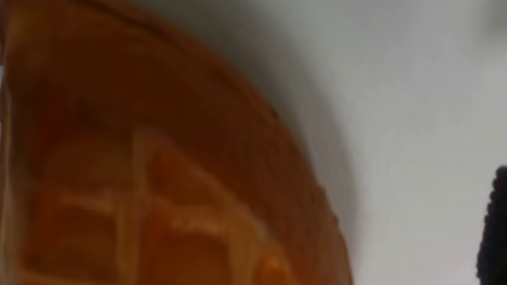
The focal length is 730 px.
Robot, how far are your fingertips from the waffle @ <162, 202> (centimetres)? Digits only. 1.0
